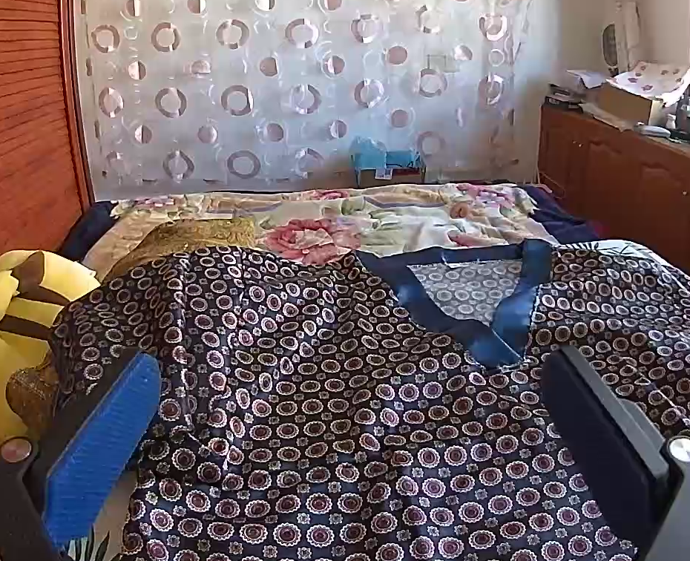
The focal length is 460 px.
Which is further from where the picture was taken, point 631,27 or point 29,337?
point 631,27

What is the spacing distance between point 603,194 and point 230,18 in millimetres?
1831

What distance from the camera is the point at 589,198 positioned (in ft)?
6.11

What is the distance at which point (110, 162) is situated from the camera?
1975 mm

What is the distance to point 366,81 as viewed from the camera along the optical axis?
196.5 cm

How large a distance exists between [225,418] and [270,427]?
0.04 metres

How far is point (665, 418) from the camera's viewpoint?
272mm

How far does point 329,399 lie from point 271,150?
1876 mm

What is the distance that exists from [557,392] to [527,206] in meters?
1.43

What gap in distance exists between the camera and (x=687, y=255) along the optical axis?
1.31 metres

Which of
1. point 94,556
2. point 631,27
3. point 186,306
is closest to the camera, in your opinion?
point 94,556

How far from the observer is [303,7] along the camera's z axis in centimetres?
177.1

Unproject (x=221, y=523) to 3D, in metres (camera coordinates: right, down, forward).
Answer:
(-0.072, 0.145, 0.238)

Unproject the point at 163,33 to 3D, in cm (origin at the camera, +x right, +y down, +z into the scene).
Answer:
(-82.9, -108.9, 173.4)

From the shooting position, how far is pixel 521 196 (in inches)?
58.49

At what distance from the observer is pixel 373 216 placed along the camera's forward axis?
1326mm

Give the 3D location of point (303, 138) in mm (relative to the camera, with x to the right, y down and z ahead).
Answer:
(-196, -655, 2051)

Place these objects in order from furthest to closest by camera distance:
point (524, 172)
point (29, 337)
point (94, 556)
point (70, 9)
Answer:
point (524, 172)
point (70, 9)
point (29, 337)
point (94, 556)

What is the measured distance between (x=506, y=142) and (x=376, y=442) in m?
2.18

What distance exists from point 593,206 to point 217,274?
6.330 feet

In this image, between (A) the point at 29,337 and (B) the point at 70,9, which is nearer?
(A) the point at 29,337

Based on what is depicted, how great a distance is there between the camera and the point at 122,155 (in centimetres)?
196.8

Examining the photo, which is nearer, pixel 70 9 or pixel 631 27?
pixel 70 9
